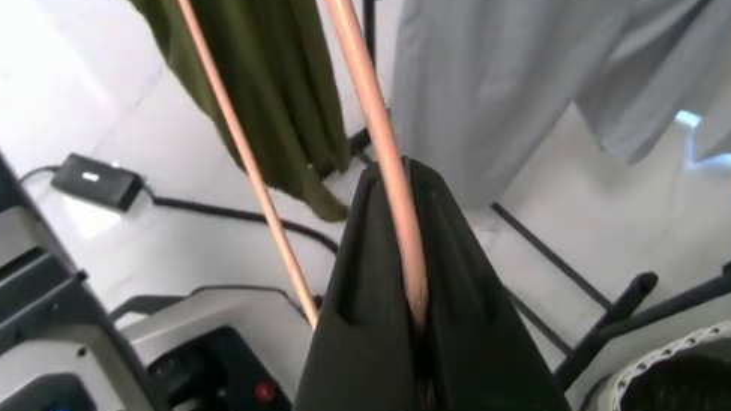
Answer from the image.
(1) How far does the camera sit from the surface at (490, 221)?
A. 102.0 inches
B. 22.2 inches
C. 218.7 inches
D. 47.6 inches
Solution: D.
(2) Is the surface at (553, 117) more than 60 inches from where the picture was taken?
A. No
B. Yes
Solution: A.
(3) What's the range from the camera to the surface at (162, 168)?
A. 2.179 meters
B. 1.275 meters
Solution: B.
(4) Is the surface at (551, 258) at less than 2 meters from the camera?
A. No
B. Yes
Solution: B.
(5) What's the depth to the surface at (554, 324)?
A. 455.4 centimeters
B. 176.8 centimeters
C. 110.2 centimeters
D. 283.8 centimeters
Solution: C.
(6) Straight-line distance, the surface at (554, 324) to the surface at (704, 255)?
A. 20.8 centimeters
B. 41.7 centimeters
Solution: B.
